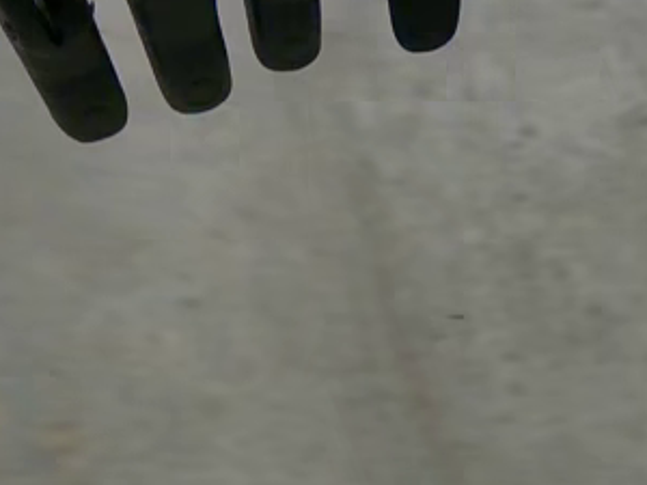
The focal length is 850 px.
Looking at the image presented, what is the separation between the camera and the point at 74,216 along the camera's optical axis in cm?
68.9

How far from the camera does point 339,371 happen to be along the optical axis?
685mm

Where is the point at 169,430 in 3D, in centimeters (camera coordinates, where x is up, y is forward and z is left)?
(-14.4, 65.7, 11.6)

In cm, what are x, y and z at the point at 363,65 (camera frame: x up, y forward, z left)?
(15.0, 75.4, -3.7)

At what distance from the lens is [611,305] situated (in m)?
0.73

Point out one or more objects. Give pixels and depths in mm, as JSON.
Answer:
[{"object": "floor", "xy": [296, 473], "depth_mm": 660}]

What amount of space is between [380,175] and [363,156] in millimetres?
22

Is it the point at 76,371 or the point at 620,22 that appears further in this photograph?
the point at 620,22

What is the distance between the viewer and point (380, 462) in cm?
67.0

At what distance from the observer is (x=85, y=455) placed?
0.65 metres

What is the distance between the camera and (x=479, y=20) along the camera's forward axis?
2.561 ft

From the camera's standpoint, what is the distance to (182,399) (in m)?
0.66

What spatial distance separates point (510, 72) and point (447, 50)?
2.36 inches

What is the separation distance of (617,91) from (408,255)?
0.861ft

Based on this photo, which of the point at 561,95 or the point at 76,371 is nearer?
the point at 76,371

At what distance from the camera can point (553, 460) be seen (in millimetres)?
688

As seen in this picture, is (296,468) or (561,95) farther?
(561,95)

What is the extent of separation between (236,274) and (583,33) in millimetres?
395
